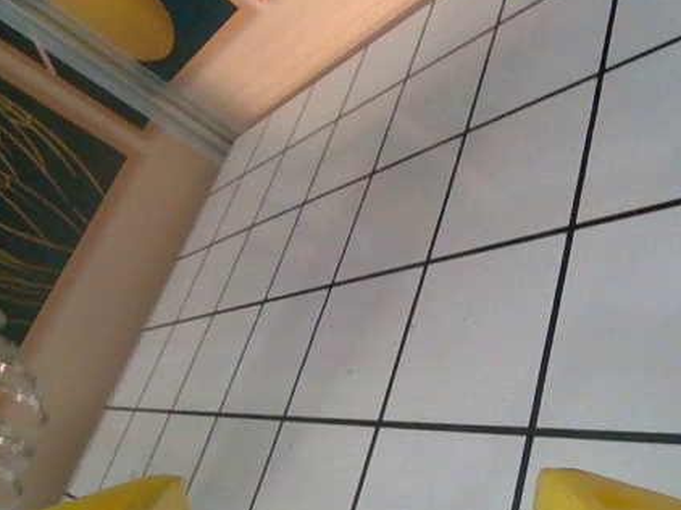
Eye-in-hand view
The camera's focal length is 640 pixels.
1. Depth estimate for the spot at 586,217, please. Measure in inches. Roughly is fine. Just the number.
12
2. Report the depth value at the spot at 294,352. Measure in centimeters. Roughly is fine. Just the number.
45
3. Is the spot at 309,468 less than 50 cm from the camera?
yes
